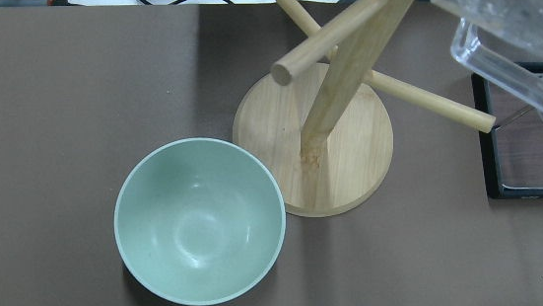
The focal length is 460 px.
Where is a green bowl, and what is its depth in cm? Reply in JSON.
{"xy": [200, 219], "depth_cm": 40.6}
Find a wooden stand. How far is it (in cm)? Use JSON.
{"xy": [320, 130], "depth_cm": 37.9}
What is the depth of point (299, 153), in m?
0.42
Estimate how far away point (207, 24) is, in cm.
45.7
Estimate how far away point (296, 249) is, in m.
0.41
